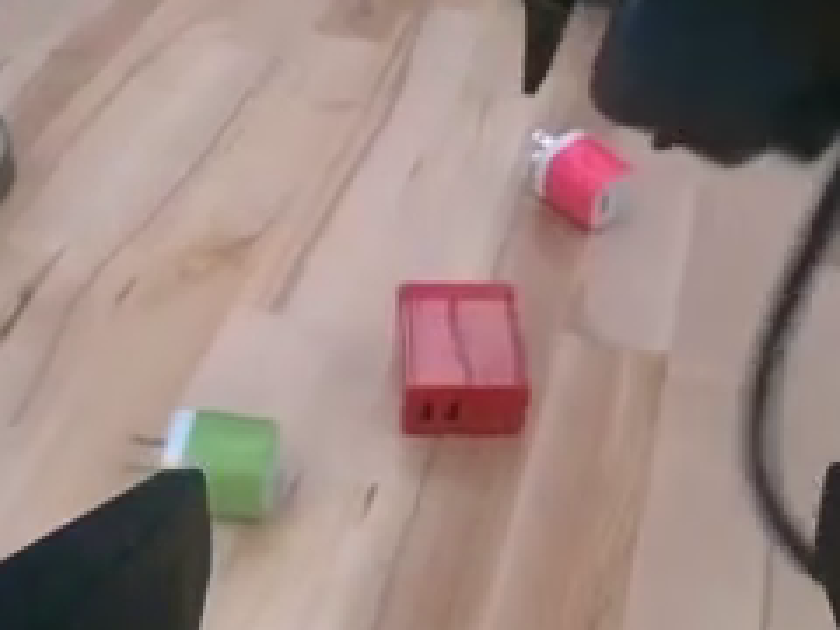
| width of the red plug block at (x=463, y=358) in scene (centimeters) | 4.5 |
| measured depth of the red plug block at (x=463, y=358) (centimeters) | 42.8 |
